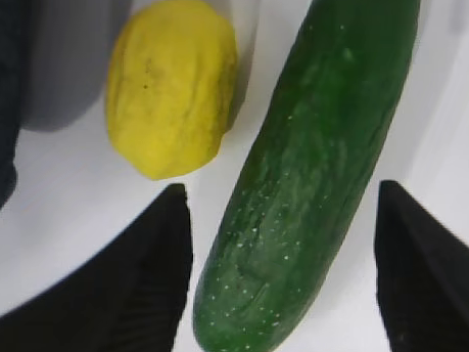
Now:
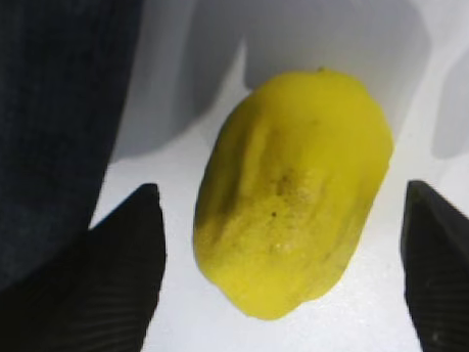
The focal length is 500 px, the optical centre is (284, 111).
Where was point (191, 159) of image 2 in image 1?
hidden
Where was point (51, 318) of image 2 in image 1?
on the gripper
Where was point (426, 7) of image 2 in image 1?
out of view
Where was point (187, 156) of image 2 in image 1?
hidden
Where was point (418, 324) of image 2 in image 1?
on the gripper
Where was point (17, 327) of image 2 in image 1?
on the gripper
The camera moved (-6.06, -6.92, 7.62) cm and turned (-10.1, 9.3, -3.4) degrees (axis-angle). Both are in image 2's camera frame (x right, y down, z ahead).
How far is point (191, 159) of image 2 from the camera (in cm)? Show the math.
In image 1: hidden, so can't triangulate
Estimated depth ~ 18.2 cm
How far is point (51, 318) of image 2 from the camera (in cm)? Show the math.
In image 1: it moves with the camera, so can't triangulate
Estimated depth ~ 6.8 cm
